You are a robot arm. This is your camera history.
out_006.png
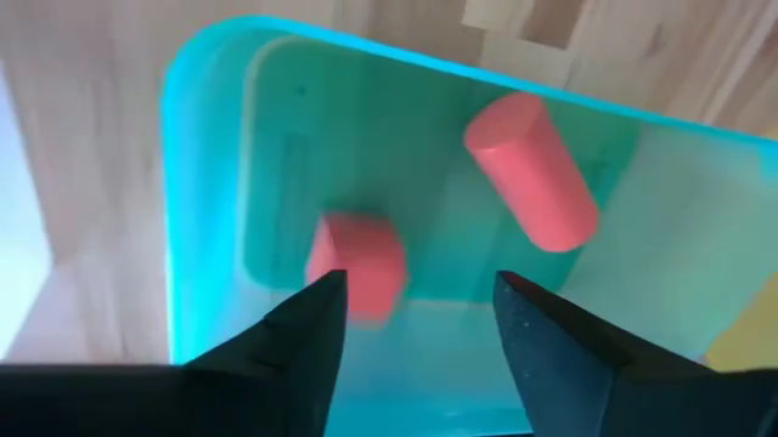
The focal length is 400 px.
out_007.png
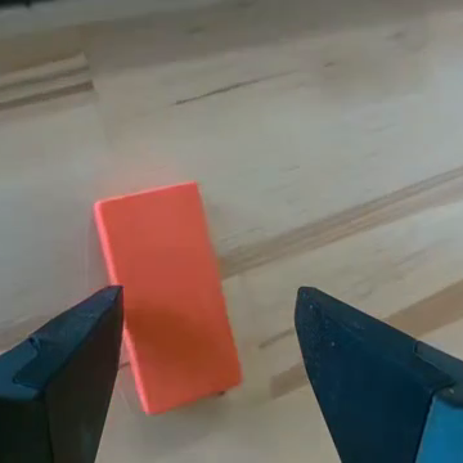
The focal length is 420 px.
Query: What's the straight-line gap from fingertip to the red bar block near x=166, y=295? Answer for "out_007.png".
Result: 1.6 cm
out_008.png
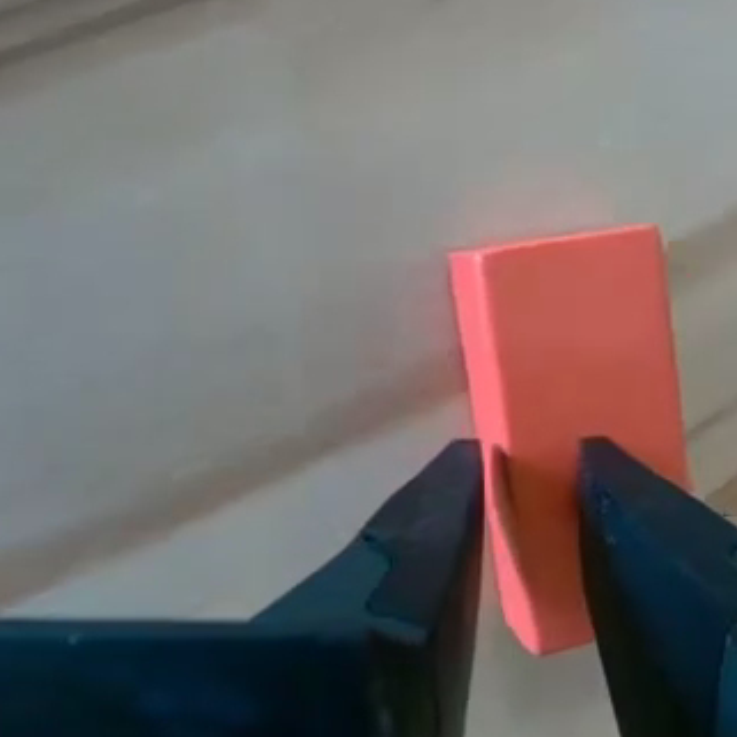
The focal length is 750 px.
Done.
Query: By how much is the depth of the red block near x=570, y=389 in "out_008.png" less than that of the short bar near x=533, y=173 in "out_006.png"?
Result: 4.2 cm
